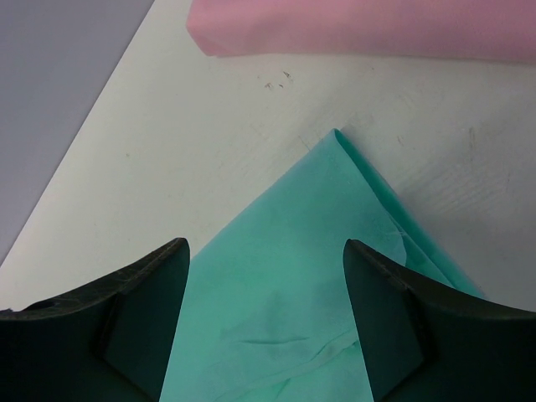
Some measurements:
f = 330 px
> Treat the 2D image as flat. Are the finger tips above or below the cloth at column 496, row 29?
Below
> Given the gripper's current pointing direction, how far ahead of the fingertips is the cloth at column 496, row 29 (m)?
0.066 meters
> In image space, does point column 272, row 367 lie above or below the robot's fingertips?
Below
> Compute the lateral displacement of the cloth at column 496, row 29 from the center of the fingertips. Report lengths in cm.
Right by 10.3 centimeters
